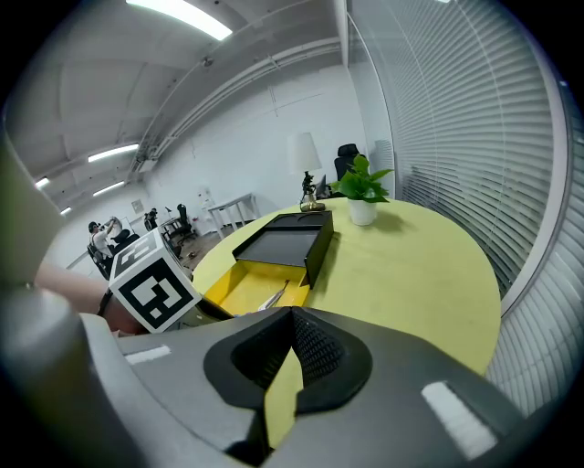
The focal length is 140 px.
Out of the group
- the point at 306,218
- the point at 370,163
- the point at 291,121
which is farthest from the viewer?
the point at 291,121

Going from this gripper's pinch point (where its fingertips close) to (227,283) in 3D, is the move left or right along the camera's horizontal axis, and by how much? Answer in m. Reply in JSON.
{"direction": "left", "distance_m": 0.148}

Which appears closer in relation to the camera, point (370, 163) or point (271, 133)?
point (370, 163)

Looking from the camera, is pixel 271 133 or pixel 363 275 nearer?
pixel 363 275

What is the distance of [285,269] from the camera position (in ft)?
0.912

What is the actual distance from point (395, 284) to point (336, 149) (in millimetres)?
2424

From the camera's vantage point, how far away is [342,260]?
0.324 m

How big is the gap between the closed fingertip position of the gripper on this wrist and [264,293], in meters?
0.195

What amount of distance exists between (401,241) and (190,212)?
16.722ft

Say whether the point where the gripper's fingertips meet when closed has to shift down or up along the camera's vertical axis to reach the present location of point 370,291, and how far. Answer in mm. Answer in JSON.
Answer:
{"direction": "down", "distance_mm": 52}

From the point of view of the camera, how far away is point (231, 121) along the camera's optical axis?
2.235 meters

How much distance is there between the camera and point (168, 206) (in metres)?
4.139

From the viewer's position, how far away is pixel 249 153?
250.4 cm

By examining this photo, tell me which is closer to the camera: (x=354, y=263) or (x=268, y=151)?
(x=354, y=263)

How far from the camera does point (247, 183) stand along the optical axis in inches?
112.40

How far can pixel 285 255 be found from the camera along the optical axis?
0.297m

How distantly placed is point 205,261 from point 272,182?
2.503 metres

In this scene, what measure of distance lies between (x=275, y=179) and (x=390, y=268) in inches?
107.34

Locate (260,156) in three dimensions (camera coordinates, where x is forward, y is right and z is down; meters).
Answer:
(2.489, -0.627, -1.554)

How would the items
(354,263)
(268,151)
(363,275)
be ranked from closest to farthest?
1. (363,275)
2. (354,263)
3. (268,151)

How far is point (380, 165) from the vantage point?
49.49 inches

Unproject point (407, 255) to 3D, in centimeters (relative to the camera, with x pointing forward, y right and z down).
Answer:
(27.4, 27.7, 4.9)

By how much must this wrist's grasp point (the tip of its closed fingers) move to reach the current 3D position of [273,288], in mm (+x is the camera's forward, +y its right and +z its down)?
(181, -34, 63)

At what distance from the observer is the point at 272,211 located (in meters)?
3.037

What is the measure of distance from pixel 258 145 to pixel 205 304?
292.3 centimetres

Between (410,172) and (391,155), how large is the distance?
36.6 cm

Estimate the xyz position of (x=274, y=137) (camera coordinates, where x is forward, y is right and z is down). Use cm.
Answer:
(223.3, -33.2, -180.4)
